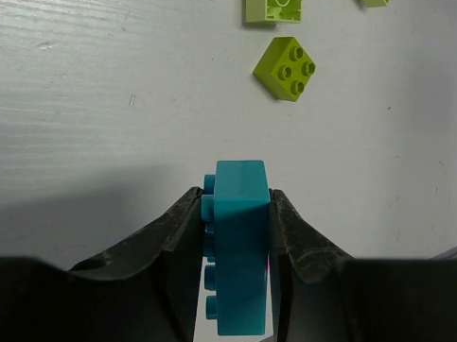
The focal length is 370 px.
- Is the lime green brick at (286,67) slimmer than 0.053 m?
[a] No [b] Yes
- b
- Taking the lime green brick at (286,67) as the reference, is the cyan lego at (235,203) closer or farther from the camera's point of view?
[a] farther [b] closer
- b
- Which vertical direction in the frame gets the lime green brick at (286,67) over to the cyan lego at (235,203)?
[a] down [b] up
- a
